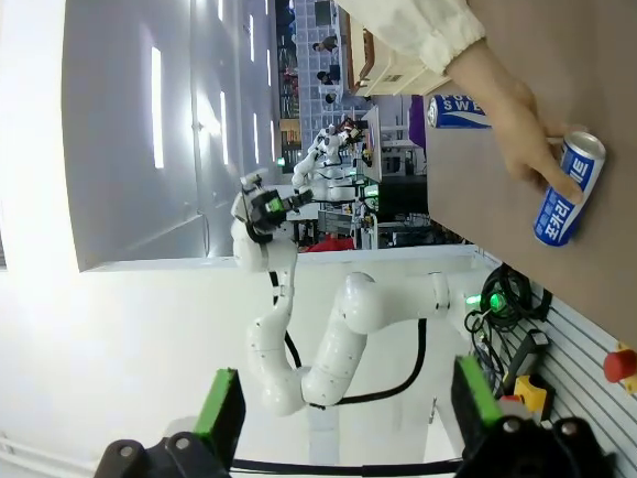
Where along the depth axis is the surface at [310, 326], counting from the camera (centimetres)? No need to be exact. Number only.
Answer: 182
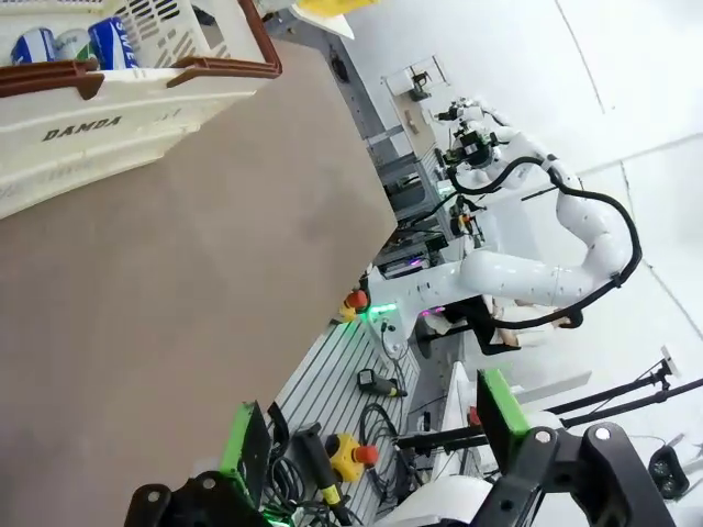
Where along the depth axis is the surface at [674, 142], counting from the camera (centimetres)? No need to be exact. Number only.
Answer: 307
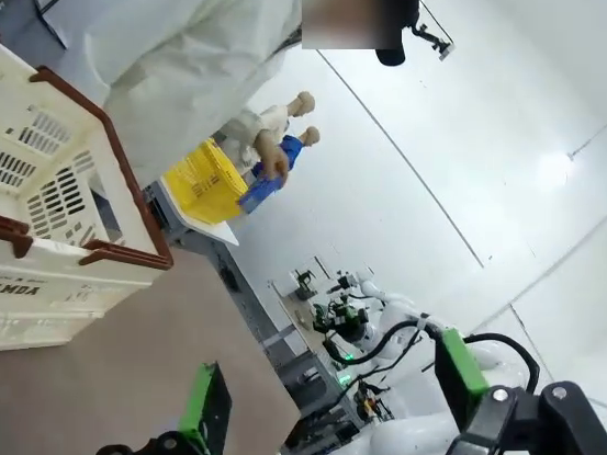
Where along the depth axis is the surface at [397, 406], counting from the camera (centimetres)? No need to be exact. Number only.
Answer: 282
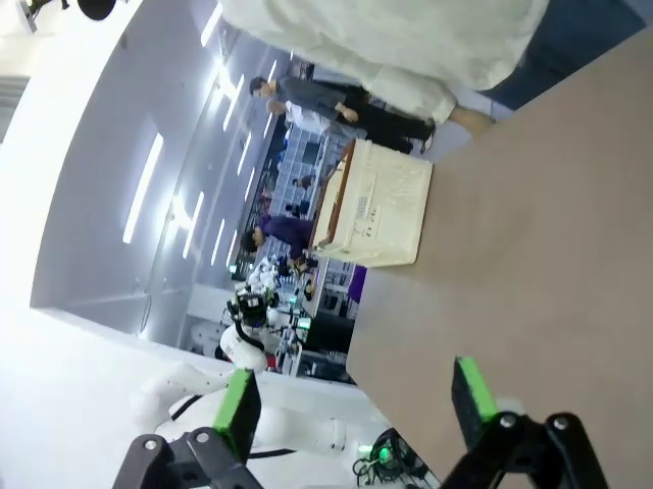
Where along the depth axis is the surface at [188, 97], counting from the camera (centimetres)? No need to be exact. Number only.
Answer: 319
